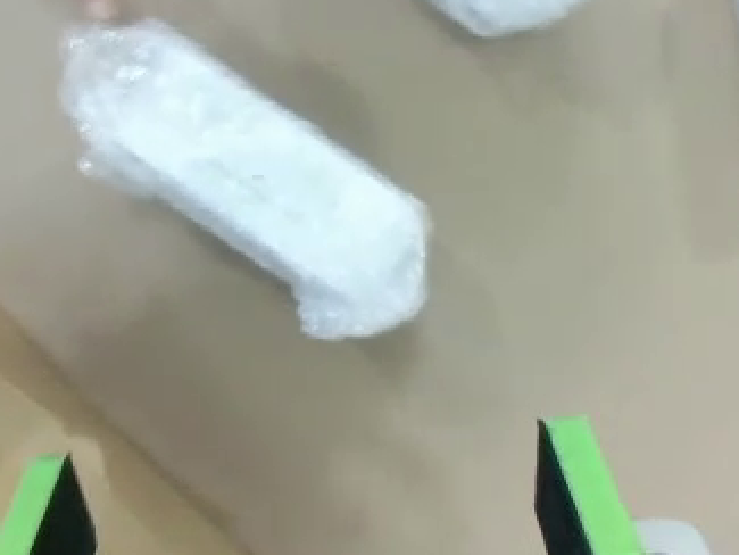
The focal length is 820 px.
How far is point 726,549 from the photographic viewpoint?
433 mm

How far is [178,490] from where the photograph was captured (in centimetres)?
40.5

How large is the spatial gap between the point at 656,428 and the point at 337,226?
0.220 m

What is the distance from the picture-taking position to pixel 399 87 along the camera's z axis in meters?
0.413

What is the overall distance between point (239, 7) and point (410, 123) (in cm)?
10.6

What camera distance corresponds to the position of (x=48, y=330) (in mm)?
399

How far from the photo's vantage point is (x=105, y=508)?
15.84 inches

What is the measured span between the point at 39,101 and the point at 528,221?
0.261m

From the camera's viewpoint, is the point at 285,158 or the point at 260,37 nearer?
the point at 285,158

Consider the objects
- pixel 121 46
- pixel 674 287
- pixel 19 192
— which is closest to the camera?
pixel 121 46

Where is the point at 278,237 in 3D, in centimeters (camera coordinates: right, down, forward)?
(-3.6, -1.6, 32.9)

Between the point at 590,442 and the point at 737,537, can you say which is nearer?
the point at 590,442

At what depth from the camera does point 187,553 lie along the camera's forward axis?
339mm

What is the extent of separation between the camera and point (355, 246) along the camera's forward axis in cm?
33.1

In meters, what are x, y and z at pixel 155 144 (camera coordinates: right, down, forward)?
(-0.087, -0.054, 0.325)

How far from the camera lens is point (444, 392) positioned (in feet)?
1.368

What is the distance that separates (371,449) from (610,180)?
186 mm

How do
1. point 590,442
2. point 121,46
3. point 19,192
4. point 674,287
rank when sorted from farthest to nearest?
point 674,287 → point 19,192 → point 121,46 → point 590,442

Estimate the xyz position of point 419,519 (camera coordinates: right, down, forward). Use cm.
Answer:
(2.7, 12.6, 41.7)

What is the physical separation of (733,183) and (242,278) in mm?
273

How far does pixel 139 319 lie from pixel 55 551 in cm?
28.8

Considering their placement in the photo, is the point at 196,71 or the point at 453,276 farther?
the point at 453,276

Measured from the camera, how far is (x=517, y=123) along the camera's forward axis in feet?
1.372
